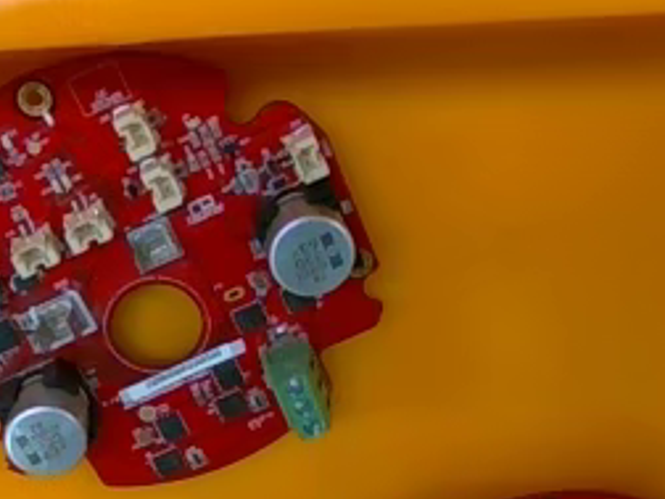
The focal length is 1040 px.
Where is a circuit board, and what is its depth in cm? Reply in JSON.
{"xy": [32, 223], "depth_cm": 19.5}
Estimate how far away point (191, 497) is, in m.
0.232
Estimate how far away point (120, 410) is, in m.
0.218
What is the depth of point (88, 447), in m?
0.220
